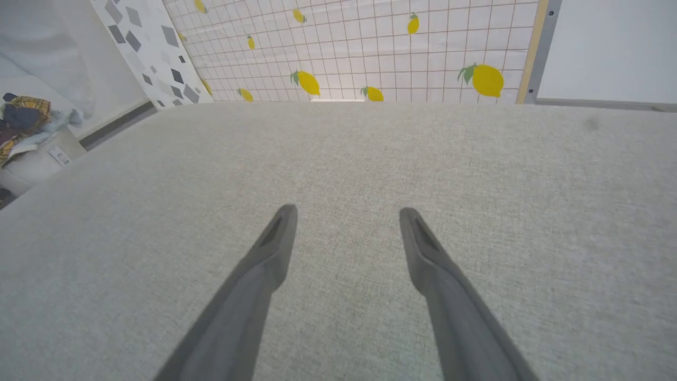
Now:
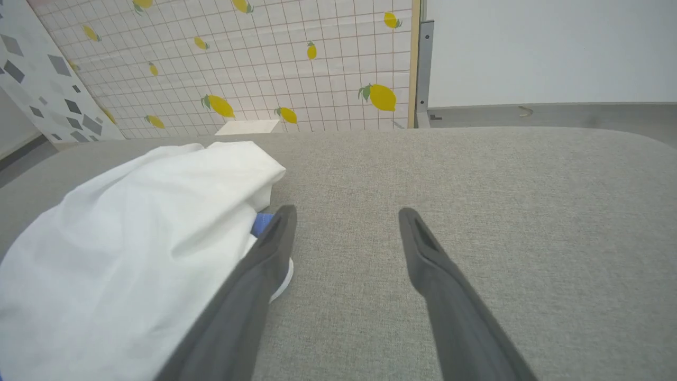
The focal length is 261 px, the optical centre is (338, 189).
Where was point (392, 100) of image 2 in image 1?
[498, 84]
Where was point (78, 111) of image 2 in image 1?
[181, 81]
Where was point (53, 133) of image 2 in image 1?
[158, 100]
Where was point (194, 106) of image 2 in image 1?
[283, 82]
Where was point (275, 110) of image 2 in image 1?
[362, 89]
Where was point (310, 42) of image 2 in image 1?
[413, 14]
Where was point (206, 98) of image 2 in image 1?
[295, 74]
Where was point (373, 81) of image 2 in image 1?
[479, 60]
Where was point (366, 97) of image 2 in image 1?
[467, 79]
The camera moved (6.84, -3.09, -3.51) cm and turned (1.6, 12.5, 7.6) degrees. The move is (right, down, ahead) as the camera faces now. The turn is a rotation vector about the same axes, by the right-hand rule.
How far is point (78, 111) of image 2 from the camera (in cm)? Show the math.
Same point in image 1: (181, 81)
Lens distortion: too large to triangulate
Depth by eye ~ 112.8 cm
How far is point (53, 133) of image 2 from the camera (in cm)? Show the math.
Same point in image 1: (158, 100)
Lens distortion: too large to triangulate
Depth by eye ~ 126.9 cm
